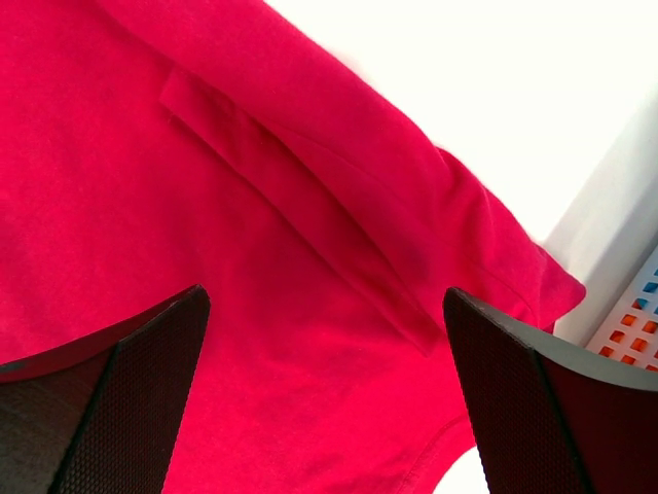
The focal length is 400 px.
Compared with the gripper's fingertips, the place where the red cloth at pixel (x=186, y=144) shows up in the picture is higher.
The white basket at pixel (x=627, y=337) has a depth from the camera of 20.2 centimetres.
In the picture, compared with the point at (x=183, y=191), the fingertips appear lower.
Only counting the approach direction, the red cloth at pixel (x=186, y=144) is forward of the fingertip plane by 4.7 centimetres.
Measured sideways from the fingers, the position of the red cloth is 5.3 centimetres left.
